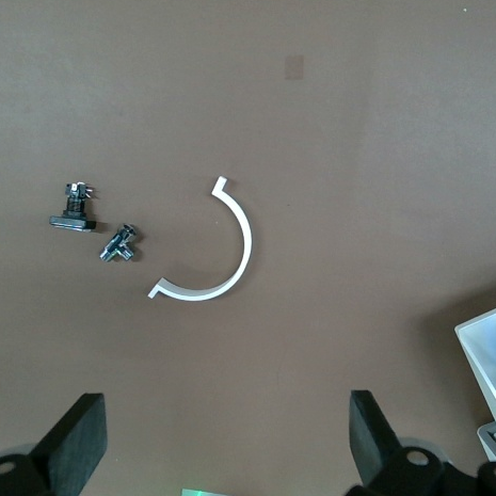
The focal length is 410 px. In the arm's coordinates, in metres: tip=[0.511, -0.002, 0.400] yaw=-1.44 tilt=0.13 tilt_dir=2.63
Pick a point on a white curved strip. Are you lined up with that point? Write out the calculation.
White curved strip: at (169, 288)
Going straight down, the gripper lands at: (272, 232)
Offset right in the image ≈ -0.145 m
Offset up in the image ≈ -0.077 m
Image right, in the arm's axes = (cos(yaw), sin(yaw)) = (cos(-1.44), sin(-1.44)) = (0.130, -0.991)
Image up, in the arm's axes = (-sin(yaw), cos(yaw)) = (0.991, 0.130)
Move = offset right · image right + offset up · image up = -0.145 · (0.130, -0.991) + (-0.077) · (0.991, 0.130) = (-0.095, 0.134) m
Goal = tip + move = (0.511, -0.002) + (-0.095, 0.134) = (0.416, 0.132) m
Length of the move = √((-0.095)² + 0.134²) = 0.164 m
Lined up (within 0.02 m)? 0.164 ≥ 0.02, so no
